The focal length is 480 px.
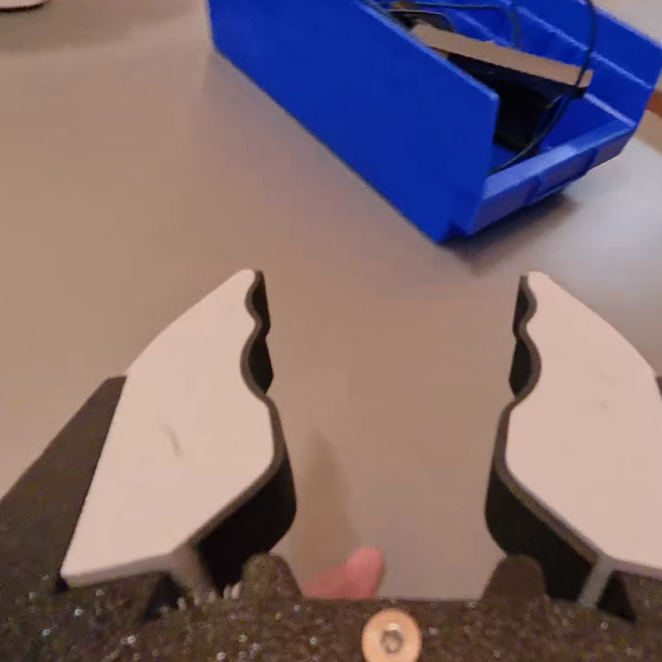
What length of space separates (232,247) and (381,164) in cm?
10.7

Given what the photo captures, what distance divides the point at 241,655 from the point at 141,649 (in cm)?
1.0

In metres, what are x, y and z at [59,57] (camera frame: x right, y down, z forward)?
(-0.182, -0.190, 0.350)

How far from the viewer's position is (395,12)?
0.384m

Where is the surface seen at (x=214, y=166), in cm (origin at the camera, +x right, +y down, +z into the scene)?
(-7.0, -10.5, 30.8)

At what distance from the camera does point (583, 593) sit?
2.45 inches

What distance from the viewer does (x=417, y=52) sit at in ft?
0.743

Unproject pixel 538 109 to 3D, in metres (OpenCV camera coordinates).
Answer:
(0.159, -0.170, 0.340)

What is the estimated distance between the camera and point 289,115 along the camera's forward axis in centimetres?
35.6

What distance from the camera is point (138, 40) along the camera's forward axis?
383 mm

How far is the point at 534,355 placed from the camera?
0.090 m

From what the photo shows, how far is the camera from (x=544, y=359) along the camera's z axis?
0.289 feet

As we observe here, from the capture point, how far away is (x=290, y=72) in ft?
1.072

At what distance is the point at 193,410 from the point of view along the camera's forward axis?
0.281 feet
